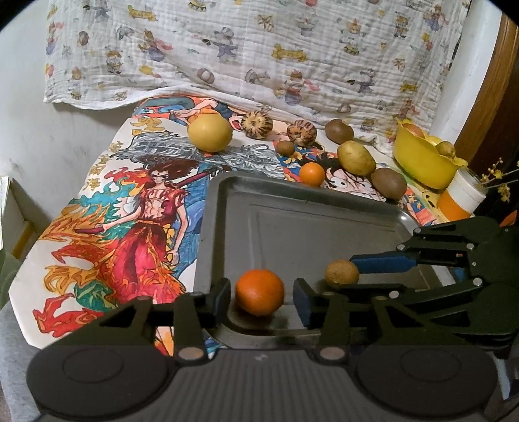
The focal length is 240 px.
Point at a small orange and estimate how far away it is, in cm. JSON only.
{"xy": [311, 174], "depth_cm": 31.1}
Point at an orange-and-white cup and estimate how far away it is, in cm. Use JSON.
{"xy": [460, 198], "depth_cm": 34.5}
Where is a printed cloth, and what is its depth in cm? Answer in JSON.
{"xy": [259, 49], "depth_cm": 36.2}
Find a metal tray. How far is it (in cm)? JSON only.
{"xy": [227, 181], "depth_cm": 26.7}
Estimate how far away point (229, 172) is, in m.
0.276
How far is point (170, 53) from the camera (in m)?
0.358
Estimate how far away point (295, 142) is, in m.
0.416
